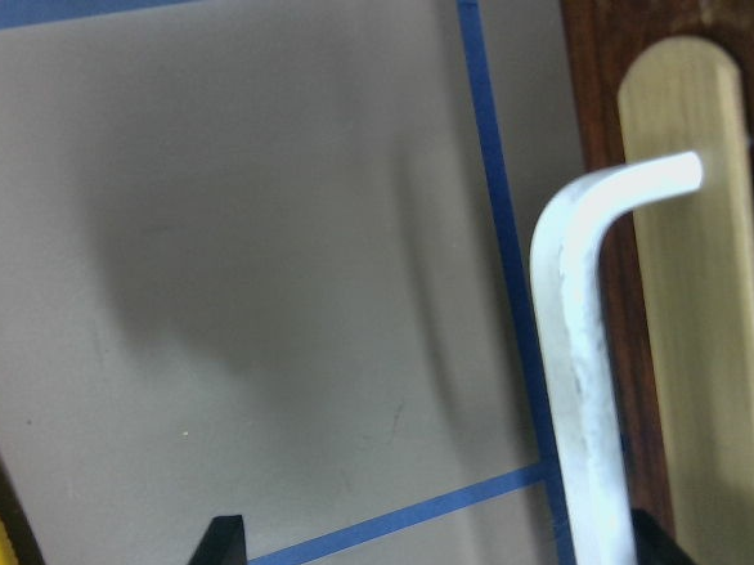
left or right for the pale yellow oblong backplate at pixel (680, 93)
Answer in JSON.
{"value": "right"}
